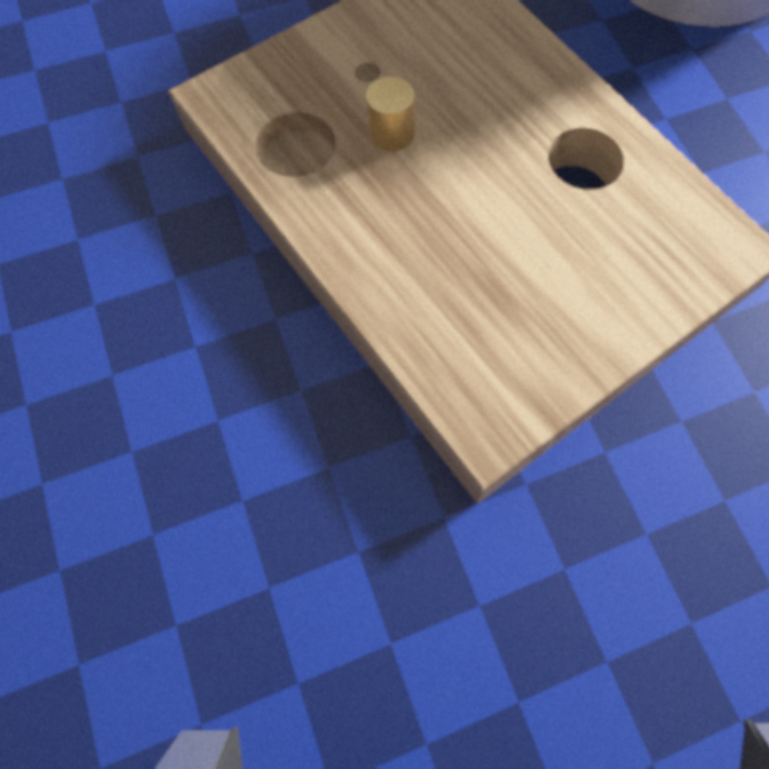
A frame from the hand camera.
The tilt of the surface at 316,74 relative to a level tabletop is 0 degrees.
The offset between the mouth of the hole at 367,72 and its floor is 3 mm.
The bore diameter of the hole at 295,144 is 22 mm.
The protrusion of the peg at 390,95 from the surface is 14 mm.
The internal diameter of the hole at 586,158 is 21 mm.
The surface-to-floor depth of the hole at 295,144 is 8 mm.
